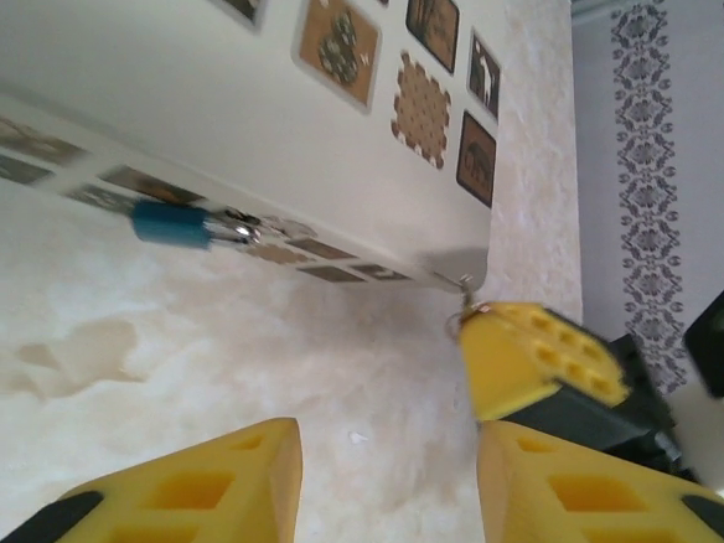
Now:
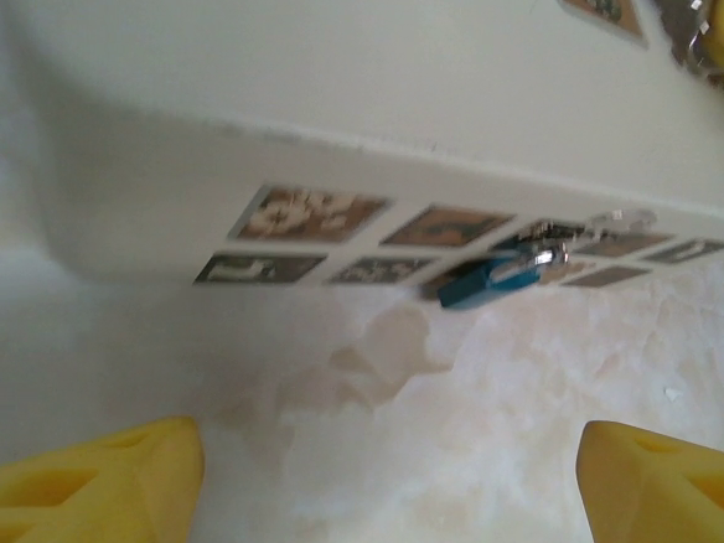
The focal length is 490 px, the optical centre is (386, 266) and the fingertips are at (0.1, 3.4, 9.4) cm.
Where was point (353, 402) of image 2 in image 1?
[28, 391]
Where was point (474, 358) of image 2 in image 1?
[172, 376]
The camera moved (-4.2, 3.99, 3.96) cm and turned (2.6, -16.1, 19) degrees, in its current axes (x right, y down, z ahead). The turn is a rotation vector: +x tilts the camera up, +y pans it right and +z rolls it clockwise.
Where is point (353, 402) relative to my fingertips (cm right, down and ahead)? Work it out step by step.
In image 1: (28, 391)
Lens distortion: small
With the camera's turn undone = (28, 391) rotated by (-2.6, 16.1, -19) degrees = (255, 473)
Disparity in x = 255 − 353 = -98 px
Pixels from centre = 255 − 386 = -131 px
Depth = (focal length × move right − pixels from centre × move ahead) / disparity = (490 × (-4.2) − (-131) × 3.96) / (-98) = (-2058 − (-518.76)) / (-98) = -1539.24 / (-98) = 15.7 cm
Right of the camera = (x − centre x) × depth / focal length = (353 − 386) × 15.7 / 490 = -1.1 cm
Down from the camera = (y − centre y) × depth / focal length = (402 − 266) × 15.7 / 490 = 4.4 cm
Offset = (right, down, depth) − fingertips = (-1.1, 4.4, 15.7) − (0.1, 3.4, 9.4) = (-1.2, 1.0, 6.3) cm
Would closing now pinch that exact spot? no
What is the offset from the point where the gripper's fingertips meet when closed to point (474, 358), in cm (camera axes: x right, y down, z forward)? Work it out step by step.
In image 1: (172, 376)
Lens distortion: small
With the camera's turn undone = (172, 376) rotated by (-2.6, 16.1, -19) degrees = (365, 430)
Disparity in x = 365 − 474 = -109 px
Pixels from centre = 365 − 386 = -21 px
Depth = (focal length × move right − pixels from centre × move ahead) / disparity = (490 × (-4.2) − (-21) × 3.96) / (-109) = (-2058 − (-83.16)) / (-109) = -1974.84 / (-109) = 18.1 cm
Right of the camera = (x − centre x) × depth / focal length = (474 − 386) × 18.1 / 490 = 3.3 cm
Down from the camera = (y − centre y) × depth / focal length = (358 − 266) × 18.1 / 490 = 3.4 cm
Offset = (right, down, depth) − fingertips = (3.3, 3.4, 18.1) − (0.1, 3.4, 9.4) = (3.2, 0.0, 8.7) cm
Would closing now pinch that exact spot? no
